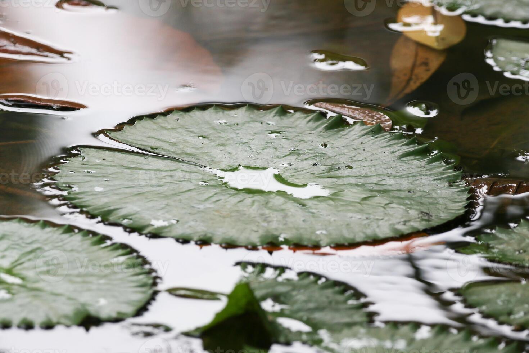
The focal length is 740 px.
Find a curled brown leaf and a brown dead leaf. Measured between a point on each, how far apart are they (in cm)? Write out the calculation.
Curled brown leaf: at (411, 66), depth ≈ 59.4 cm
Brown dead leaf: at (358, 114), depth ≈ 53.5 cm
Difference in the image plane ≈ 6.6 cm
Depth difference = 59.4 − 53.5 = 5.9 cm
Distance = √(difference in the image plane² + depth difference²) = √(6.6² + 5.9²) = 8.9 cm
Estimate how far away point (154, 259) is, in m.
0.405
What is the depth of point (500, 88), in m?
0.567
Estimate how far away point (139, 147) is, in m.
0.479
